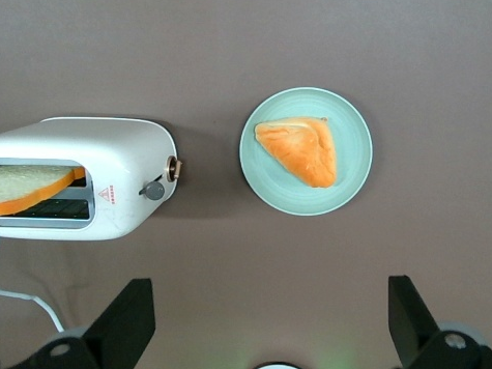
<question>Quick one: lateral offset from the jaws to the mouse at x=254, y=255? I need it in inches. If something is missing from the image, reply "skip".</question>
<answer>skip</answer>
